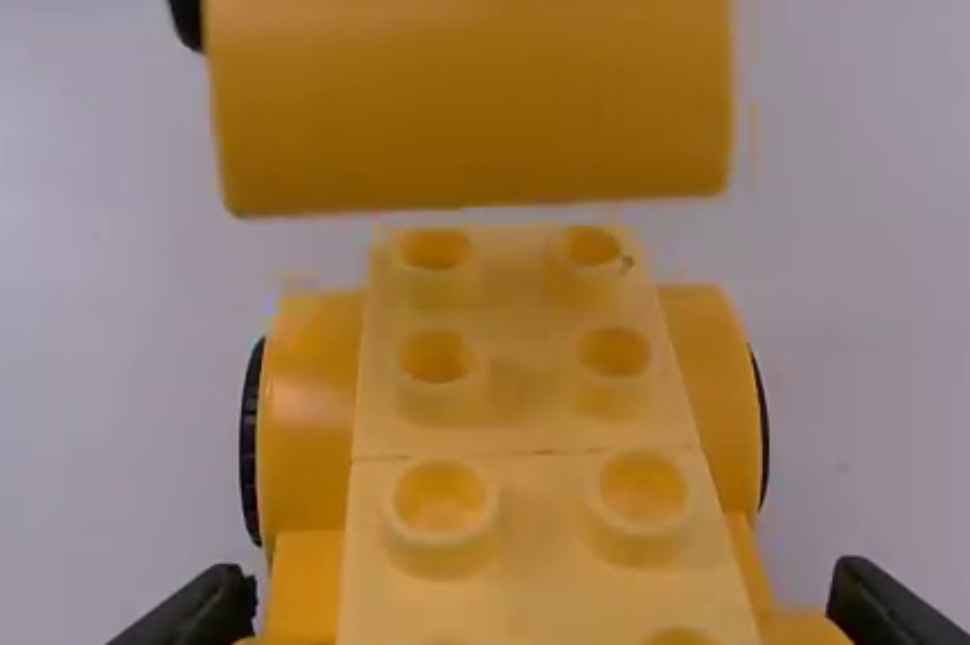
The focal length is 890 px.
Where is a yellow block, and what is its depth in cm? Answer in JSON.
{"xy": [486, 21], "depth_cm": 5.5}
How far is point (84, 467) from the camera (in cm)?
12.8
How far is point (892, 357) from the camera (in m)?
0.144
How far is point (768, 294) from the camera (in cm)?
15.4
